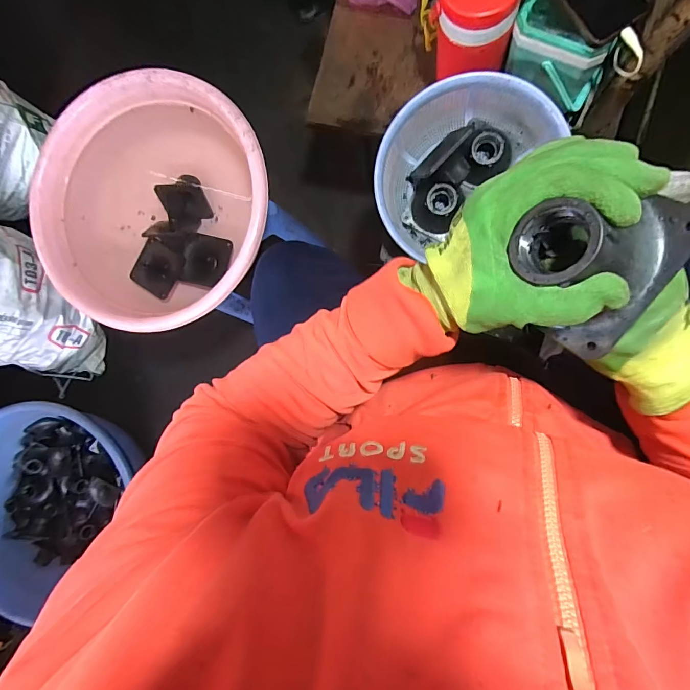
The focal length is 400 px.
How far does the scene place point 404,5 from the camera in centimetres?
69.3

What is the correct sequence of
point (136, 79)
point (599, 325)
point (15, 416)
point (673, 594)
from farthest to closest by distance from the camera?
point (15, 416)
point (136, 79)
point (599, 325)
point (673, 594)

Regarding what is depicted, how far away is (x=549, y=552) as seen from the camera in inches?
6.94

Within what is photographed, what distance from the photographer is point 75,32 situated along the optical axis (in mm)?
1390

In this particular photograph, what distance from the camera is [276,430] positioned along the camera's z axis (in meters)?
0.29

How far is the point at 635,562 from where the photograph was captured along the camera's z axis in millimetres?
183

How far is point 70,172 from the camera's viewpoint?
2.389ft

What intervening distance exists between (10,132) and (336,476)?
146.7cm

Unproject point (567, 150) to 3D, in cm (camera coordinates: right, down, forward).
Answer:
(12.8, -11.2, 22.8)

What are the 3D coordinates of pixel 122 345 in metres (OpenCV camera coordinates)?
(-0.762, 0.001, 1.364)

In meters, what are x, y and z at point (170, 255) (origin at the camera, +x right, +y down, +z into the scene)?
(-0.326, -0.167, 0.744)

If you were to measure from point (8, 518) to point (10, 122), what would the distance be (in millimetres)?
1197

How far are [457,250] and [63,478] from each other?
1.55m

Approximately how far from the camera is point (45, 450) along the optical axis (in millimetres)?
1280

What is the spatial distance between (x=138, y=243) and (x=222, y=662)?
31.62 inches

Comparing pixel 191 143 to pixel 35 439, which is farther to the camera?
pixel 35 439

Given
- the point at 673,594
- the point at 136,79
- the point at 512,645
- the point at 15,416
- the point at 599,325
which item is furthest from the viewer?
the point at 15,416

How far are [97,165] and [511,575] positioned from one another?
89.1cm

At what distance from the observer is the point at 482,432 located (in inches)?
9.25

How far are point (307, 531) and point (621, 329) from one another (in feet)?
0.66

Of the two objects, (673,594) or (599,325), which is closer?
(673,594)

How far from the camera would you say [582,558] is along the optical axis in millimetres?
174
